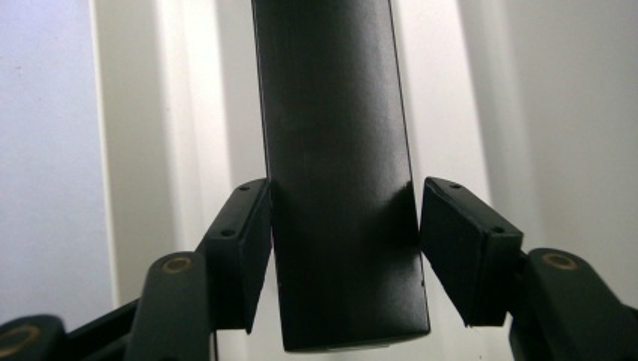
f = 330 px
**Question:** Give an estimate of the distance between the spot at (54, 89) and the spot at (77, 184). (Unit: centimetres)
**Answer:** Approx. 4.9 cm.

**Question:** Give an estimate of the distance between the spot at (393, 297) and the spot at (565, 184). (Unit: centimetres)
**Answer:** Approx. 14.2 cm.

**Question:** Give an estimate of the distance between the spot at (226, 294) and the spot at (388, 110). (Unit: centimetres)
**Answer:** Approx. 6.8 cm.

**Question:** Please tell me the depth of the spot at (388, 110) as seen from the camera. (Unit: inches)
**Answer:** Approx. 3.9 in.

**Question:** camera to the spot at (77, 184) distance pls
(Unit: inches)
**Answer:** Approx. 6.3 in.

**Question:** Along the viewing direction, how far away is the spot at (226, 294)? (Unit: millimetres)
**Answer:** Approx. 72 mm.

